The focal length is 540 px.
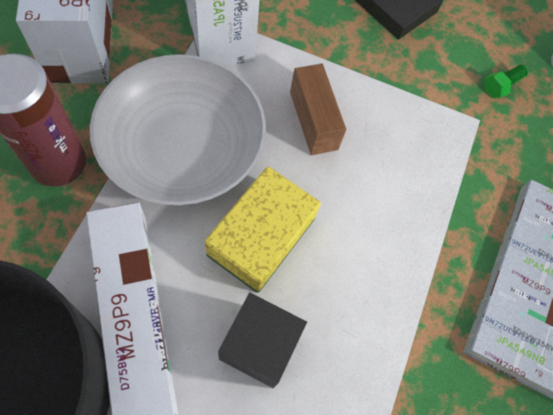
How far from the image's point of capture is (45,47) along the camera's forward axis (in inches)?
19.75

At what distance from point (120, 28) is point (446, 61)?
0.363 m

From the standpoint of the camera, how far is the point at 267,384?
0.451 m

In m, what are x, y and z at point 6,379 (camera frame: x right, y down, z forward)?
(-0.219, 0.139, 0.437)

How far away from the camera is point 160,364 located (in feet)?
1.373

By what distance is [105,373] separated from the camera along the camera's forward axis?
422 mm

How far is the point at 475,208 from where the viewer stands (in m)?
0.539

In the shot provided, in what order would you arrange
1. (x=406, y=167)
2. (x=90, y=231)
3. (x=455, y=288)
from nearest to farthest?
(x=90, y=231)
(x=455, y=288)
(x=406, y=167)

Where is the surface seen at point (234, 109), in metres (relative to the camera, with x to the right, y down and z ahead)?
(-0.042, -0.098, 0.541)

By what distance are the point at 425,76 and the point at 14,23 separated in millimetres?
449

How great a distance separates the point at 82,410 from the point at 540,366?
0.372 m

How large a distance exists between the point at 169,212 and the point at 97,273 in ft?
0.313

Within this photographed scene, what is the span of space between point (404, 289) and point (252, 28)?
29.2cm

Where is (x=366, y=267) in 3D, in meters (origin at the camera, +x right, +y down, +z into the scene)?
(0.084, 0.056, 0.505)

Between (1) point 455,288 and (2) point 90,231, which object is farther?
(1) point 455,288

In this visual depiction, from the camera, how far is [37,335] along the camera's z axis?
0.452 metres

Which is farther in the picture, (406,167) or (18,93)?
(406,167)

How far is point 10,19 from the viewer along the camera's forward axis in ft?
1.902

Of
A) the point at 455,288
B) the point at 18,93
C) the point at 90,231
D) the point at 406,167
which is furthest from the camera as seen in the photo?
the point at 406,167

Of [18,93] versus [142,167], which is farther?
[142,167]

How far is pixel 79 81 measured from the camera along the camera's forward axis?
0.552 m

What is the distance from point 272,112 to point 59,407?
0.335 metres

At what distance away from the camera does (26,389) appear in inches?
17.15
